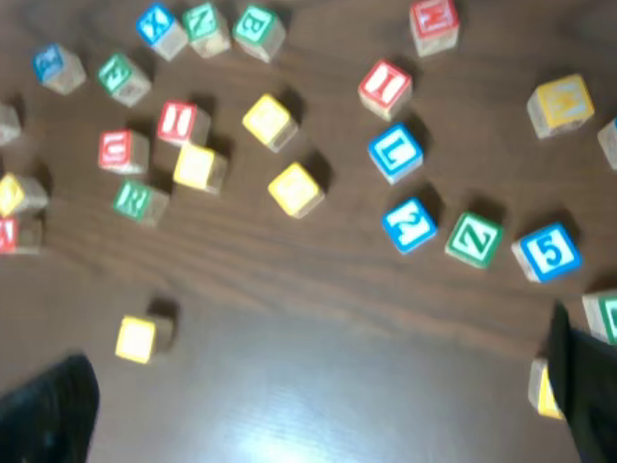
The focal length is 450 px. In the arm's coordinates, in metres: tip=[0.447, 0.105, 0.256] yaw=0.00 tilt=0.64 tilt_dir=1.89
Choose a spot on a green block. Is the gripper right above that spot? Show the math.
Green block: pixel (474, 240)
Spot straight below the gripper: (387, 315)
Error right in the picture ~ 0.063 m
Error up in the picture ~ 0.053 m
Picture right, in the arm's axes = (cos(yaw), sin(yaw)) = (cos(0.00), sin(0.00)) = (1.000, 0.000)
Picture up, in the arm's axes = (-sin(yaw), cos(yaw)) = (0.000, 1.000)
Move = error right * picture right + error up * picture up = 0.063 * (1.000, 0.000) + 0.053 * (0.000, 1.000) = (0.063, 0.053) m
Goal = tip + move = (0.447, 0.105) + (0.063, 0.053) = (0.510, 0.158) m
Distance to move = sqrt(0.063**2 + 0.053**2) = 0.082 m
Lined up (within 0.02 m)? 0.082 >= 0.02, so no
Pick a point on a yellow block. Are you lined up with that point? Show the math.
Yellow block: pixel (136, 340)
Spot straight below the gripper: (387, 315)
Error right in the picture ~ -0.198 m
Error up in the picture ~ -0.022 m
Picture right, in the arm's axes = (cos(yaw), sin(yaw)) = (cos(0.00), sin(0.00)) = (1.000, 0.000)
Picture up, in the arm's axes = (-sin(yaw), cos(yaw)) = (0.000, 1.000)
Move = error right * picture right + error up * picture up = -0.198 * (1.000, 0.000) + (-0.022) * (0.000, 1.000) = (-0.198, -0.022) m
Goal = tip + move = (0.447, 0.105) + (-0.198, -0.022) = (0.249, 0.083) m
Distance to move = sqrt((-0.198)**2 + (-0.022)**2) = 0.199 m
Lined up (within 0.02 m)? 0.199 >= 0.02, so no
